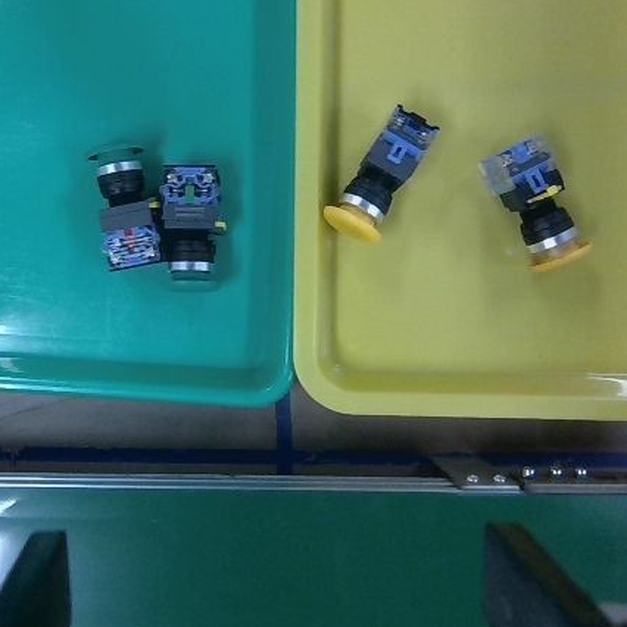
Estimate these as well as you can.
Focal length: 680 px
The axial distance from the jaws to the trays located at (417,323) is 28 cm.
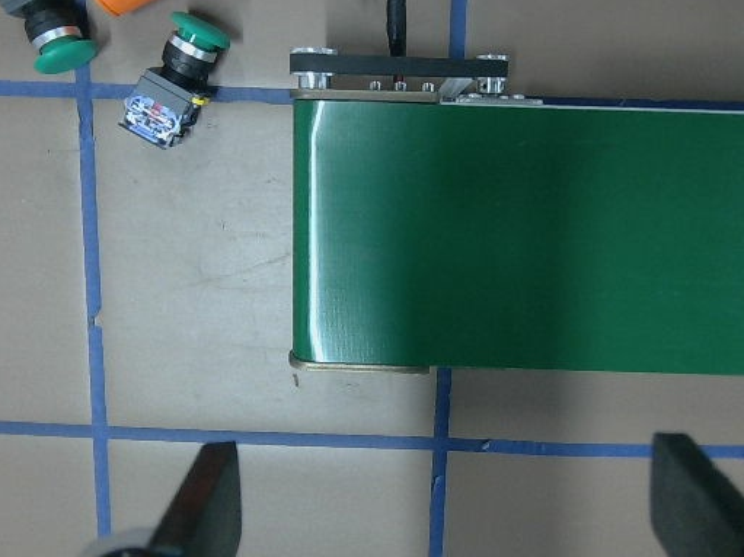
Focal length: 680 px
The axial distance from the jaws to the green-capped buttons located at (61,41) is 25 cm.
